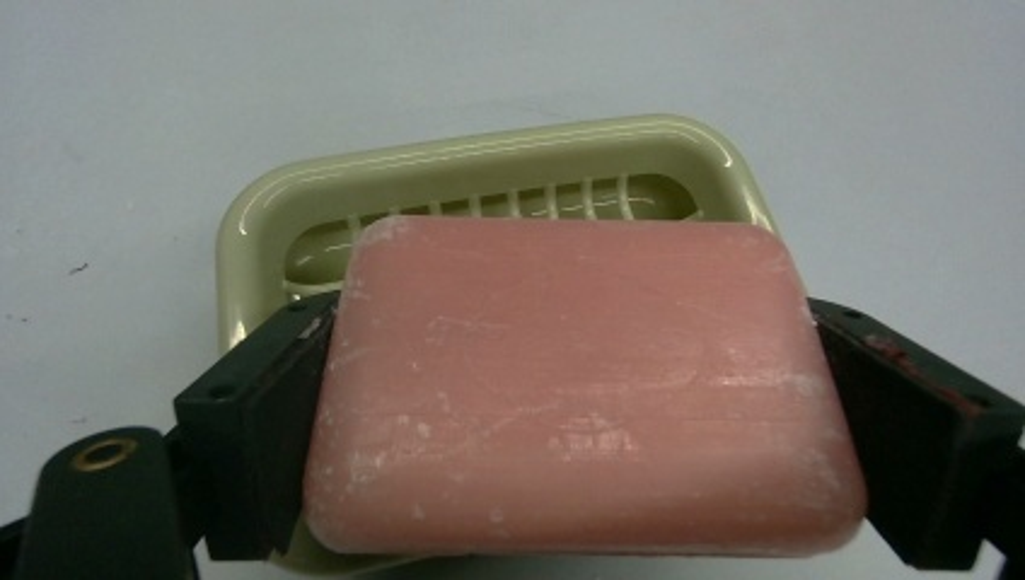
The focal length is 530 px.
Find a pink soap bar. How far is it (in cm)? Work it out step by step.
Location: (581, 404)
Opposite edges: (325, 384), (833, 387)
Size in pixels = sqrt((833 - 325)^2 + (387 - 384)^2) = 508 px
Actual size ≈ 7.1 cm
Distance from the camera = focal length * actual size / size in pixels = 530 * 7.1 / 508 = 7.4 cm
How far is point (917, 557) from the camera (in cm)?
6.7
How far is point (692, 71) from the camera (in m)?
0.18
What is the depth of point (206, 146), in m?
0.15
